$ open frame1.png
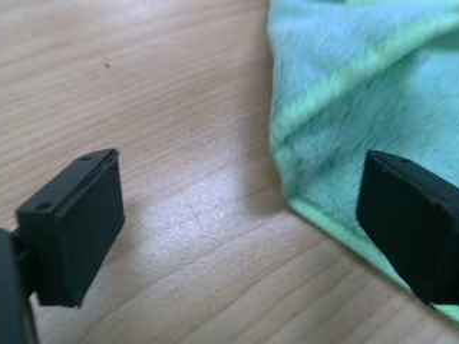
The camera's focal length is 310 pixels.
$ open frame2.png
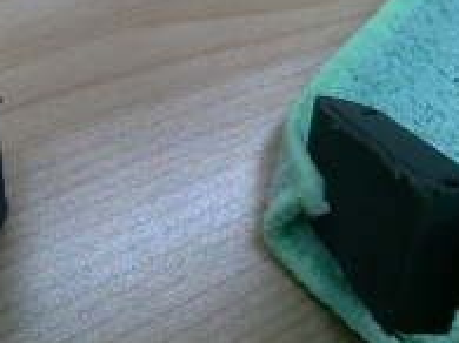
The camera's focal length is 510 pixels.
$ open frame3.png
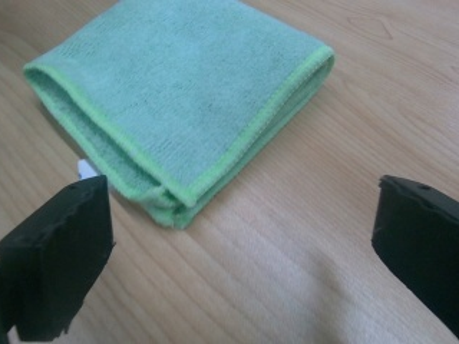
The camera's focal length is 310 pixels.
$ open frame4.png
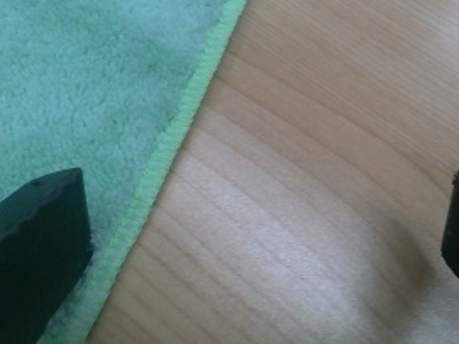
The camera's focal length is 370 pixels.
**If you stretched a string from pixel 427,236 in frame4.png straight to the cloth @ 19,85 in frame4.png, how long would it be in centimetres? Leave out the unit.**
13.3

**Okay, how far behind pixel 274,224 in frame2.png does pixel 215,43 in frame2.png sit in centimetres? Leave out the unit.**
2.6

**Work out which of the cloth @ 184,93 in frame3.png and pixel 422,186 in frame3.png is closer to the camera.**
pixel 422,186 in frame3.png

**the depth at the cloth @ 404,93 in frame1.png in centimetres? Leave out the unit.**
12.1

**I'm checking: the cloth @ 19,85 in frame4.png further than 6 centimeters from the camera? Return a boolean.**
True

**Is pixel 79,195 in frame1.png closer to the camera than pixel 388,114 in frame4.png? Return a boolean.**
True

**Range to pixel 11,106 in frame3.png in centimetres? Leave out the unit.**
18.1

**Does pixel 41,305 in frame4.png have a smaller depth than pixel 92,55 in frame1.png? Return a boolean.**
True

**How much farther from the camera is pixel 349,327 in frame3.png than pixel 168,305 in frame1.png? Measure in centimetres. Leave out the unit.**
2.0

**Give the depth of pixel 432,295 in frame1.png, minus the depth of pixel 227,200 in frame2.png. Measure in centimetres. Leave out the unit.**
-4.0

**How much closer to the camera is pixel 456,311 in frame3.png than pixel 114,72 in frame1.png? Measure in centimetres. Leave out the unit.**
6.6

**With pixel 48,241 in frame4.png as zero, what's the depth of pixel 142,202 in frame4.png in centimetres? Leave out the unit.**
3.5

